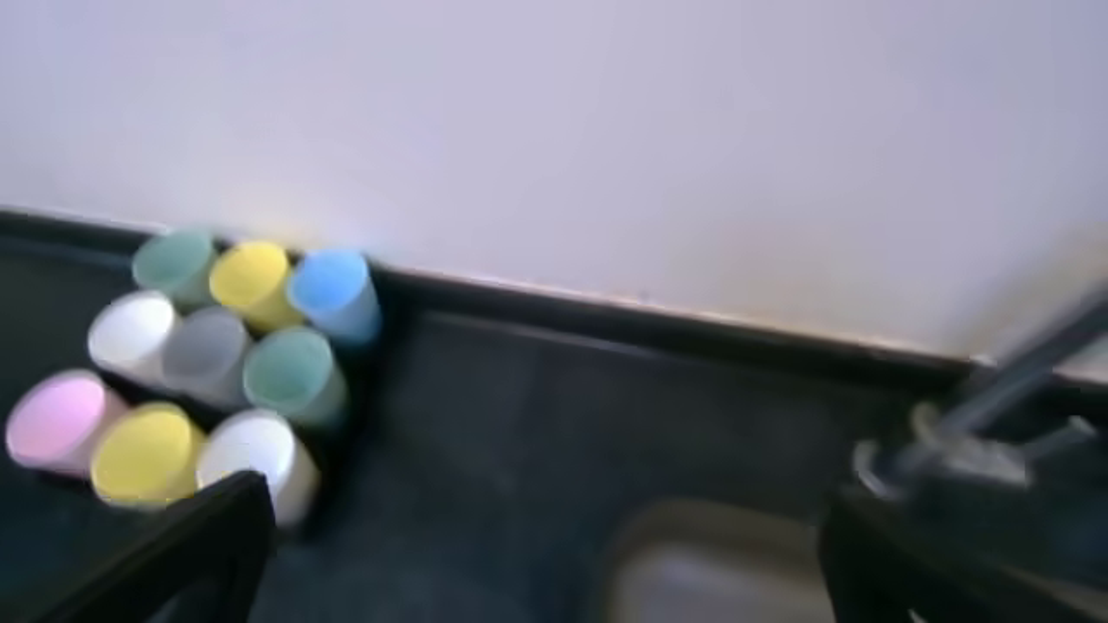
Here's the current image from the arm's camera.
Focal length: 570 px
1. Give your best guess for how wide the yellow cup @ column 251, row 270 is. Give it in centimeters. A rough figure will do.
7 cm.
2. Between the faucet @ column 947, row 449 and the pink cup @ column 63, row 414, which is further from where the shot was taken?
The pink cup.
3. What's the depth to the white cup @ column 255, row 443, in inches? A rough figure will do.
17 in.
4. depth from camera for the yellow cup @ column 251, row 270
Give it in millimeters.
542 mm.
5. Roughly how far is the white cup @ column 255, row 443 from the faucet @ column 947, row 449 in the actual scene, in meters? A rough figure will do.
0.53 m.
